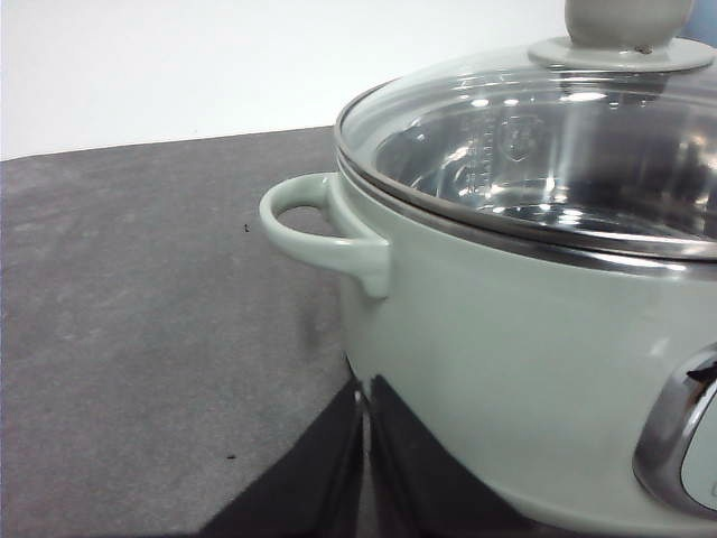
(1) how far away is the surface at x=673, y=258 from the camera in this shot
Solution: Approx. 5.2 in
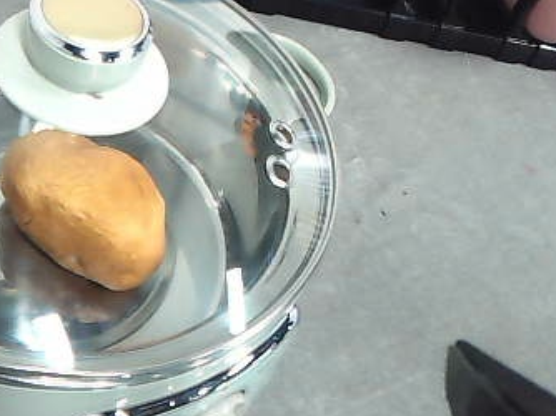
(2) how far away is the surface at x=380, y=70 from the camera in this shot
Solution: Approx. 25.7 in
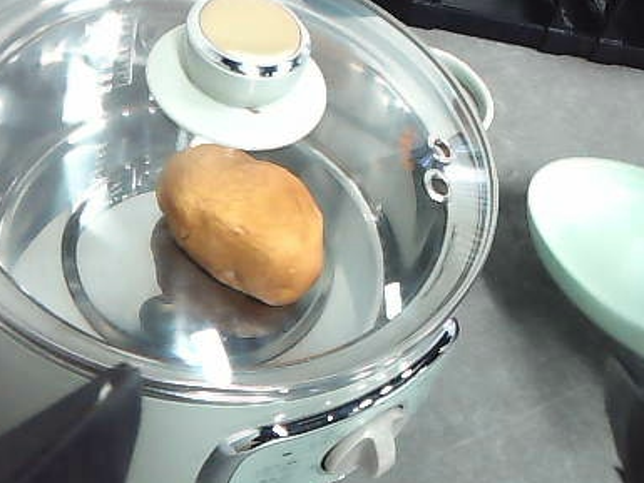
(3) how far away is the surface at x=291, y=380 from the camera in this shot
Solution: Approx. 10.7 in
